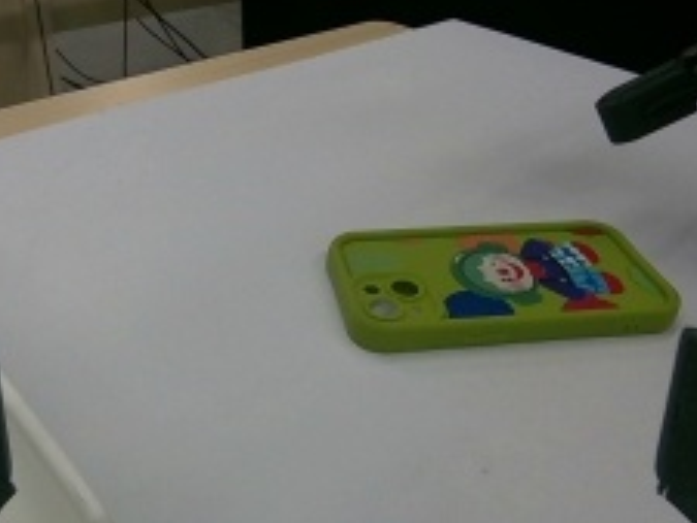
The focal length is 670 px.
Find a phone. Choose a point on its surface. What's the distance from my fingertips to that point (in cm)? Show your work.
Where the fingertips would meet: pixel (332, 349), depth ≈ 11.4 cm
Phone: pixel (450, 286), depth ≈ 30.5 cm
Ahead = object depth - fingertip depth = 30.5 - 11.4 = 19.1 cm
Right of the fingertips ≈ 7.0 cm
Down from the fingertips ≈ -1.6 cm
Total distance = √(ahead² + right² + down²) = √(19.1² + 7.0² + (-1.6)²) = 20.4 cm
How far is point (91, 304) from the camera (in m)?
0.30
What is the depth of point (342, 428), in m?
0.25
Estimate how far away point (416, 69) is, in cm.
57.5
